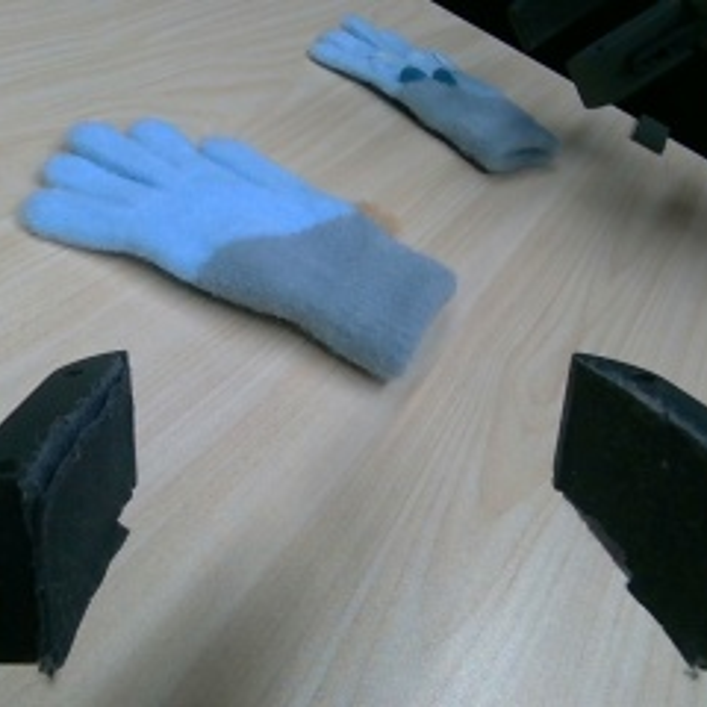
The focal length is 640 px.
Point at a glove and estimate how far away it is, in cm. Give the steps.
Location: (163, 198)
Edge pixels: (60, 156), (435, 312)
Span in the image = √((435 - 60)² + (312 - 156)²) = 406 px
True span ≈ 12.9 cm
Depth = focal length · true span / span in the image = 640 · 12.9 / 406 = 20.3 cm
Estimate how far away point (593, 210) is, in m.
0.308
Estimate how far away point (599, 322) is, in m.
0.246
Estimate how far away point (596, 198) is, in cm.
31.6
